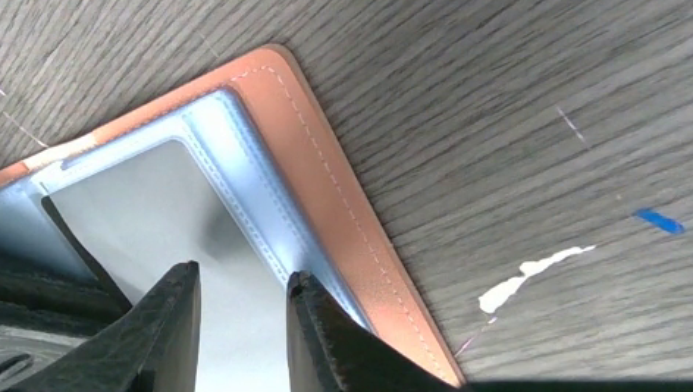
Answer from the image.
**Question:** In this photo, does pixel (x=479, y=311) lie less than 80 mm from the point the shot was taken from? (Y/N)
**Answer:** N.

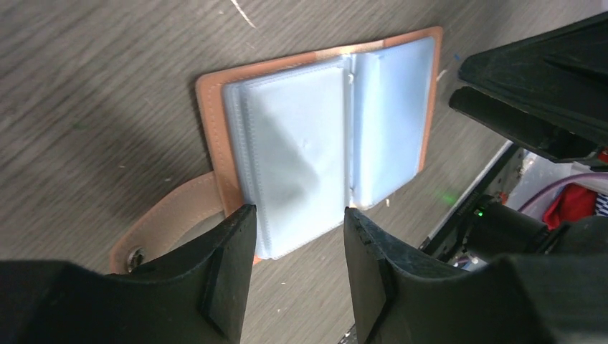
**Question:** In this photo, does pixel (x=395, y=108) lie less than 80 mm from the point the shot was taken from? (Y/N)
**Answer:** N.

